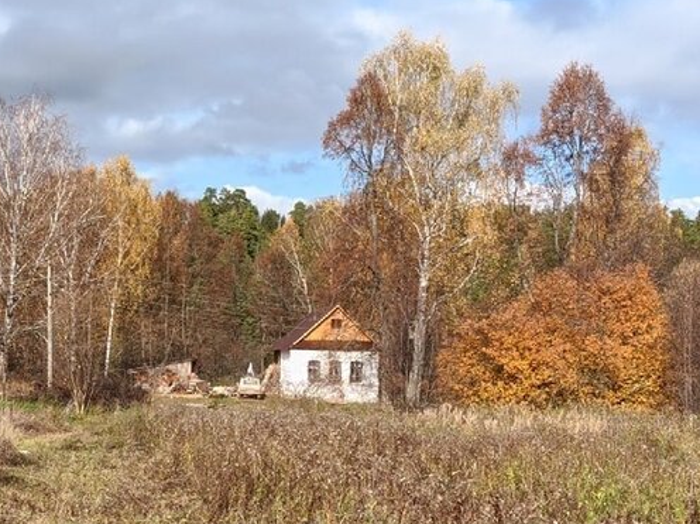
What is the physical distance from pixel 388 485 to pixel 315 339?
3319cm

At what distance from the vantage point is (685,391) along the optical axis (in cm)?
2623

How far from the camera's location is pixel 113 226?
119 ft

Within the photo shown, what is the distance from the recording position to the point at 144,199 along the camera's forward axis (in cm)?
4522

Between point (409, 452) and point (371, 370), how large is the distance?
28.3 meters

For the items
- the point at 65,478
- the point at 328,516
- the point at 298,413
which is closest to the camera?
the point at 328,516

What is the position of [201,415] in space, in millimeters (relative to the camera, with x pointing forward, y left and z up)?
(15026, 2568, -2645)

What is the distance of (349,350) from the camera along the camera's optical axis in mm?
38997

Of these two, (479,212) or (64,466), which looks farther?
(479,212)

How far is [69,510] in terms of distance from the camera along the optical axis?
341 inches

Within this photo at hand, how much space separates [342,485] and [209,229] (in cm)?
5454

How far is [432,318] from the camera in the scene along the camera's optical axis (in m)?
30.1

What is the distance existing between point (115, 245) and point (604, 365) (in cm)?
2315

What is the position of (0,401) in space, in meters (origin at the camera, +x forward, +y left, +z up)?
(21.43, 8.78, -3.48)

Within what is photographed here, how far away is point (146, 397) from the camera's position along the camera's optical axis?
27776 millimetres

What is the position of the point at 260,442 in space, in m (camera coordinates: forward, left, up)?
(9.70, 1.00, -2.00)

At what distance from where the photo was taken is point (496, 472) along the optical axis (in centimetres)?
856

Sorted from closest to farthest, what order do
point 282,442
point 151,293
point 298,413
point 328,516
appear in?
point 328,516
point 282,442
point 298,413
point 151,293

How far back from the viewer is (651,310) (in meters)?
25.9

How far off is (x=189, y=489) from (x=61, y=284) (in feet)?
69.9

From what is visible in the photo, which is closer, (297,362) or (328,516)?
(328,516)

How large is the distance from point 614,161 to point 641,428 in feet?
76.8

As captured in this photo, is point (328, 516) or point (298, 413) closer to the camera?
point (328, 516)
